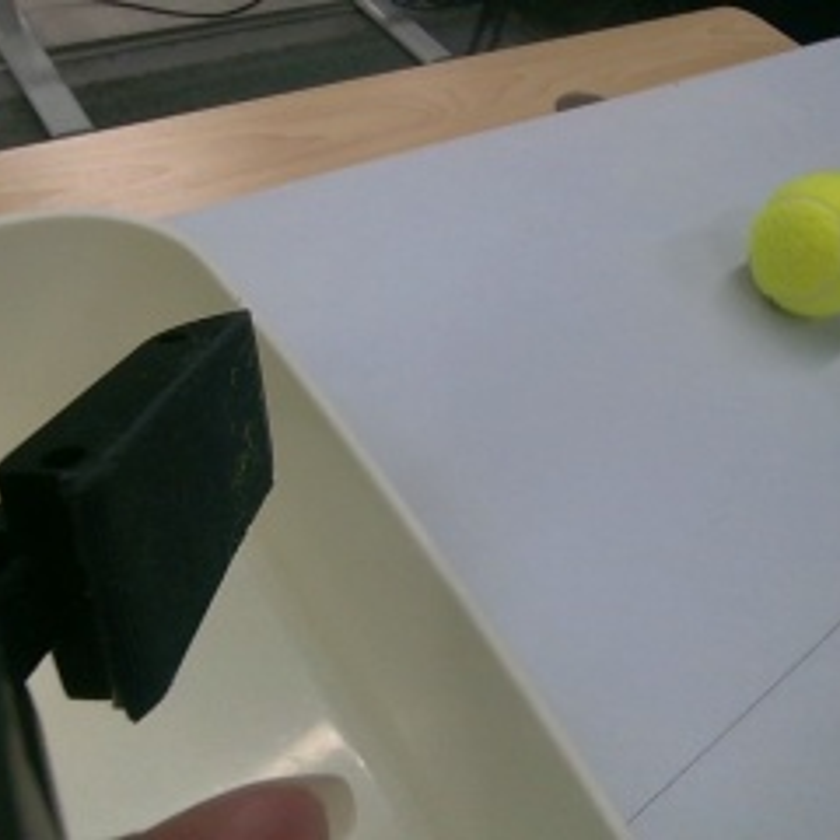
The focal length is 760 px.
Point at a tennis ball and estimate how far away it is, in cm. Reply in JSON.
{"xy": [827, 232], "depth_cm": 33.0}
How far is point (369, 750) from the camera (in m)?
0.212
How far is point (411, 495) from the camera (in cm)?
26.8
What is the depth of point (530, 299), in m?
0.343
